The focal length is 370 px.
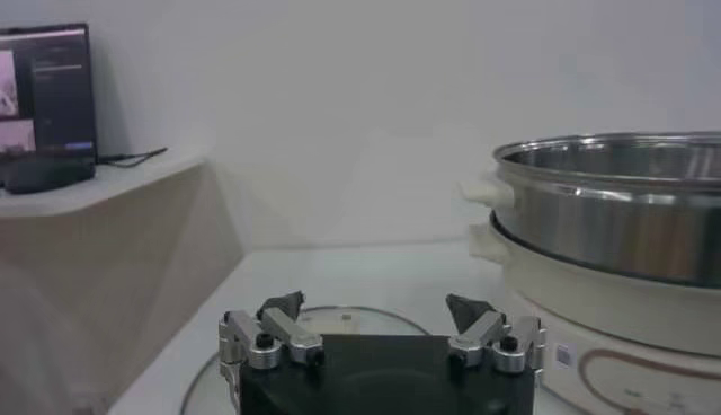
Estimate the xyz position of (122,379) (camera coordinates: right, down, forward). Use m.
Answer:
(-0.593, 0.420, 0.906)

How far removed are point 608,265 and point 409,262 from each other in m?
0.41

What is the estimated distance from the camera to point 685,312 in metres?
0.25

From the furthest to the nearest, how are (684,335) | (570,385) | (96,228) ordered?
1. (96,228)
2. (570,385)
3. (684,335)

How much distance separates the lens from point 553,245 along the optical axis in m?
0.31

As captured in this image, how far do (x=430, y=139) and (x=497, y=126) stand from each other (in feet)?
0.41

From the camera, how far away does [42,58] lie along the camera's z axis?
0.69 m

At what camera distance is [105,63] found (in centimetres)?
71.8

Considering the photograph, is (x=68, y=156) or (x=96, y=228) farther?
(x=96, y=228)

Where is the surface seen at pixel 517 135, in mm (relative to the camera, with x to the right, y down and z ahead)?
(292, -138, 695)

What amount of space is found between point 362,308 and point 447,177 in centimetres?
32.6

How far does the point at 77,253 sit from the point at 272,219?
462 millimetres

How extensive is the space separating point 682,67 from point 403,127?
0.49 m

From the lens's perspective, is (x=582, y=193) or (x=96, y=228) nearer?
(x=582, y=193)

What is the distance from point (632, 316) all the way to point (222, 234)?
0.72m

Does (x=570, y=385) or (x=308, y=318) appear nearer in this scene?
(x=570, y=385)

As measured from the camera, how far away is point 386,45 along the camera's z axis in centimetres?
67.2

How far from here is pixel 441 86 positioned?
2.239 feet

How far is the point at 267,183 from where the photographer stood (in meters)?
0.75

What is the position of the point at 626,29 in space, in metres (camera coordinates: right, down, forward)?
(0.457, -0.309, 0.633)

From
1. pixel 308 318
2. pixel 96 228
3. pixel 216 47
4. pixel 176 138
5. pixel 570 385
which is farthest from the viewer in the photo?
pixel 96 228

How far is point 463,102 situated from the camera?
2.253 feet

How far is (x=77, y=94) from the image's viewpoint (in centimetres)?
69.4
